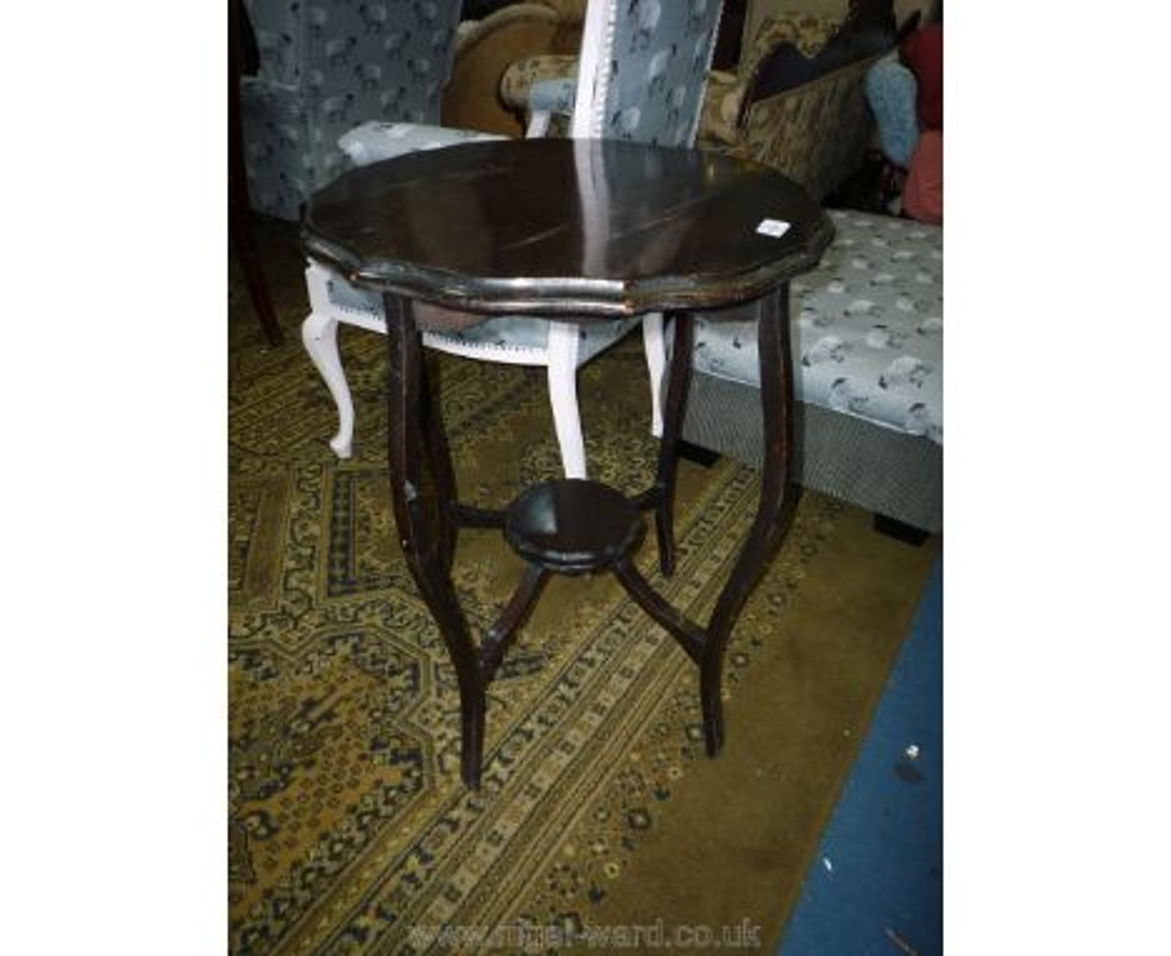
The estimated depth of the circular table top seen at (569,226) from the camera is 1.19 m.
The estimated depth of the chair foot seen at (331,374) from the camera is 2.01 m.
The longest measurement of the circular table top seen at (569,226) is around 0.59 m.
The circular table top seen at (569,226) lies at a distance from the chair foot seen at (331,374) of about 0.95 m.
